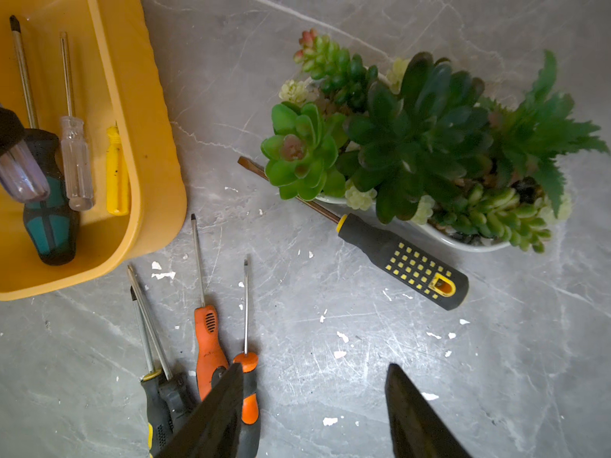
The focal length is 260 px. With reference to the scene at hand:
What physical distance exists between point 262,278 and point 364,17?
0.681ft

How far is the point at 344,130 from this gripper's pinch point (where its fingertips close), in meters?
0.108

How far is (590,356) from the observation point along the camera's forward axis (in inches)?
7.19

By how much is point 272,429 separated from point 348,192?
0.204 meters

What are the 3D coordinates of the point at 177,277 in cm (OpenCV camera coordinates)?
(-11.5, 4.1, 23.1)

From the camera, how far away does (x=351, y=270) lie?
0.675 feet

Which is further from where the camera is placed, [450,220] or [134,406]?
[134,406]

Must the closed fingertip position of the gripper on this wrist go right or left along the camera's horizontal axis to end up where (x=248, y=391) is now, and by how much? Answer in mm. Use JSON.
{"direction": "left", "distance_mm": 47}

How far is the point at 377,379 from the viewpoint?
206mm

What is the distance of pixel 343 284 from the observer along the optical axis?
0.207m

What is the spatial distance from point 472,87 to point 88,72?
0.306 m

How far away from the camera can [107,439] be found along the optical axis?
249 mm

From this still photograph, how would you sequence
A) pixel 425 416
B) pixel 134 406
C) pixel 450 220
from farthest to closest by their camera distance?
pixel 134 406, pixel 450 220, pixel 425 416

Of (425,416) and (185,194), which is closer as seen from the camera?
(425,416)

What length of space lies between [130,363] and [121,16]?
0.266m

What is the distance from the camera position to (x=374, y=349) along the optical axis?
0.205 meters

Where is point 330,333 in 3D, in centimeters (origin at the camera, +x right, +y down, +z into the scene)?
(2.0, 8.0, 21.1)

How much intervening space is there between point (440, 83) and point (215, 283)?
0.674 ft

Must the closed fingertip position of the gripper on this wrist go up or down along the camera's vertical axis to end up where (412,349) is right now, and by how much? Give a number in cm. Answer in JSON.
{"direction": "down", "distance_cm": 3.7}

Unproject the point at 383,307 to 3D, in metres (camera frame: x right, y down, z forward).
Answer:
(0.061, 0.058, 0.203)

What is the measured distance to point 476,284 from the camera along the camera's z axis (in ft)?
0.628

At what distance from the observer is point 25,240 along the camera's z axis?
0.732 ft

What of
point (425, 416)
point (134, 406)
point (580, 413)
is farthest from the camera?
point (134, 406)

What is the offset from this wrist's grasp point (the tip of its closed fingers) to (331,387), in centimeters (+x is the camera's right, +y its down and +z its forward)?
(2.1, 7.1, 11.7)

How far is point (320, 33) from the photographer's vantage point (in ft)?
0.660

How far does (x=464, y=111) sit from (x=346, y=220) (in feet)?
0.318

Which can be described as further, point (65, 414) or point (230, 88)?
point (65, 414)
